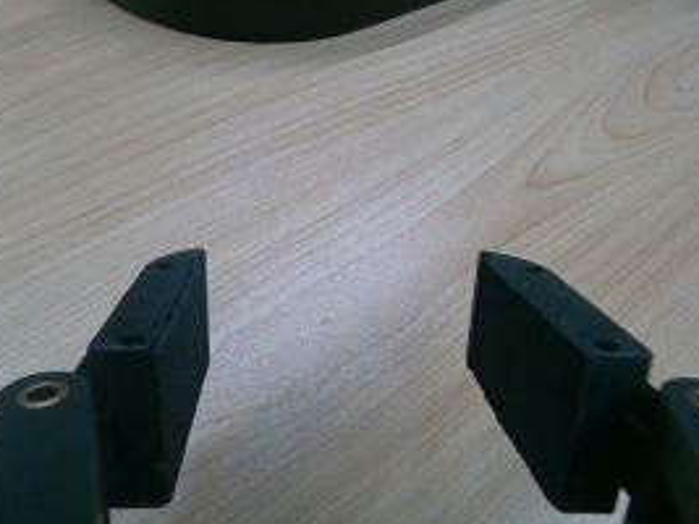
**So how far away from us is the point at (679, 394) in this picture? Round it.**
0.07 m

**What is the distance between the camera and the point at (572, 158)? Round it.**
0.20 m

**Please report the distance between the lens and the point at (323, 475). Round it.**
0.12 m

